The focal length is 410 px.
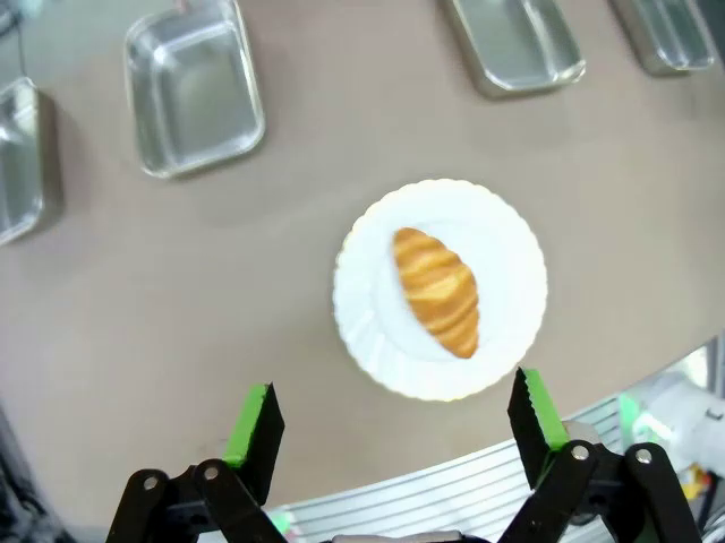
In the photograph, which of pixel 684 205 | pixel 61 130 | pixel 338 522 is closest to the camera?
pixel 61 130

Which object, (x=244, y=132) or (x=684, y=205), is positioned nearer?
(x=244, y=132)

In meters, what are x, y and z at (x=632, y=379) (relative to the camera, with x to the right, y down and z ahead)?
(0.358, 0.135, 0.452)

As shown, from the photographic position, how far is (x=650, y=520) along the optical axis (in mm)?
62

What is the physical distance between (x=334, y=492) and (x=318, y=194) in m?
0.34

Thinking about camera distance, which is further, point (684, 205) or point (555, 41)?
point (684, 205)

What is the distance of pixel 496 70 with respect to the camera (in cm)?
40.8

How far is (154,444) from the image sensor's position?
1.366ft

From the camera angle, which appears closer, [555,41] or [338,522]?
[555,41]

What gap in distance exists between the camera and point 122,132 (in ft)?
1.27

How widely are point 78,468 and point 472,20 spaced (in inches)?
29.60

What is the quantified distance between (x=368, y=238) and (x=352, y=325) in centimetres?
8.7

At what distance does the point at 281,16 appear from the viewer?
390 millimetres

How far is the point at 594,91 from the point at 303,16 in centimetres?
35.9

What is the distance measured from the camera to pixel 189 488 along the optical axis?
0.09 metres

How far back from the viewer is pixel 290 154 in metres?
0.40

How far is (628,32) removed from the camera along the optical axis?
1.317 ft

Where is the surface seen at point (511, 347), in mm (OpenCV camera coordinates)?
(160, 75, 417)

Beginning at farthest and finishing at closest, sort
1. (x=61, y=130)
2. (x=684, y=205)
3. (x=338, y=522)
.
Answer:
(x=338, y=522)
(x=684, y=205)
(x=61, y=130)

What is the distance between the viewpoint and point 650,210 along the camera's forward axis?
43.2 centimetres

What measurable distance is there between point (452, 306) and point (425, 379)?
0.09 m

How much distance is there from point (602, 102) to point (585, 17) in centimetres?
12.6

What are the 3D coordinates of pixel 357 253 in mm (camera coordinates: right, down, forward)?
(-5, -23, 401)
